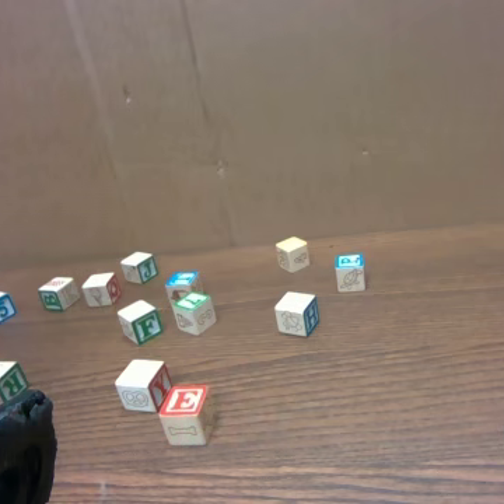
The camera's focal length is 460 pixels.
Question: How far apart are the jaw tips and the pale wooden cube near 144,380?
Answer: The fingertips are 301 millimeters from the pale wooden cube near 144,380.

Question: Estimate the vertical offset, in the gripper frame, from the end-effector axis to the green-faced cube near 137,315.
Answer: For the arm to point straight at the green-faced cube near 137,315, its up/down shift in gripper coordinates is 178 millimeters down.

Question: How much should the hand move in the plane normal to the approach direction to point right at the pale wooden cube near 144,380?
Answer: The alignment correction needed for the pale wooden cube near 144,380 in the gripper's frame is 119 millimeters to the left and 174 millimeters down.

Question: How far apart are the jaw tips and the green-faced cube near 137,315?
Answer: The fingertips are 394 millimeters from the green-faced cube near 137,315.

